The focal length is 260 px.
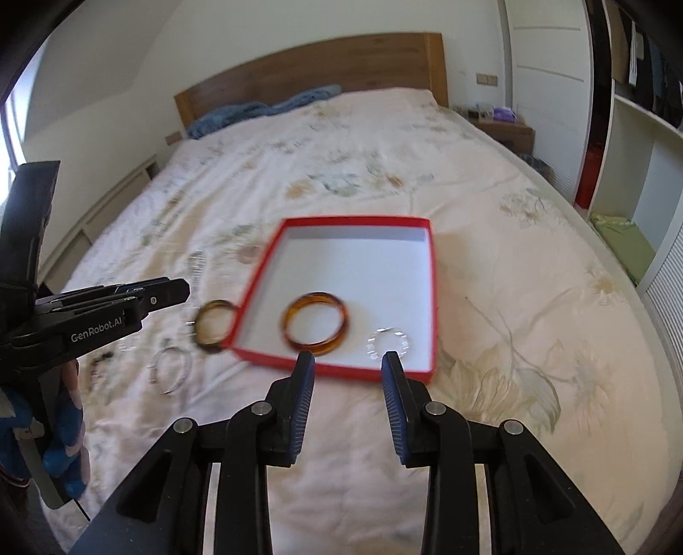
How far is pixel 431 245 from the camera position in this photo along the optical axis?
294mm

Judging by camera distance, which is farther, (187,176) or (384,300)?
(187,176)

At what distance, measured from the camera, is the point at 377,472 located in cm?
18.1

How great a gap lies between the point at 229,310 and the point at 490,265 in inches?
13.51

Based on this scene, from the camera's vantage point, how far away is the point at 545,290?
0.25m

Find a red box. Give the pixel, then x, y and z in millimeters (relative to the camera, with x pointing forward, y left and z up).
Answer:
(433, 299), at (252, -85, -8)

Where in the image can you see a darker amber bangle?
[209, 325]

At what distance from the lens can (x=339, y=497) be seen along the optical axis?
0.17 metres

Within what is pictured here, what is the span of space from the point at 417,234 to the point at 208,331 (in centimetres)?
31.1

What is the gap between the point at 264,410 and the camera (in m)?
0.07

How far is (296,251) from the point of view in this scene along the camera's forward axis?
37.1cm

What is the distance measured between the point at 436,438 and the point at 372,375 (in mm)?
163

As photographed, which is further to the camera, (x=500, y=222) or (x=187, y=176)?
(x=187, y=176)

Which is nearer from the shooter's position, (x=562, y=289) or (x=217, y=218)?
(x=562, y=289)

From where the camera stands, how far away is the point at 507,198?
1.240 ft

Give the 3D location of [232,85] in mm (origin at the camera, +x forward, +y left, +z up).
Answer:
(1236, 779, 1386)

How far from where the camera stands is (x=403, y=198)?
42.4cm

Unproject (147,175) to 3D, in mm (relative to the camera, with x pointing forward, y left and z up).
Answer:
(1567, 1676, 971)

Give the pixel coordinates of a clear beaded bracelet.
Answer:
[388,344]

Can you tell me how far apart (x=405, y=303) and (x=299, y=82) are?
5.553 feet
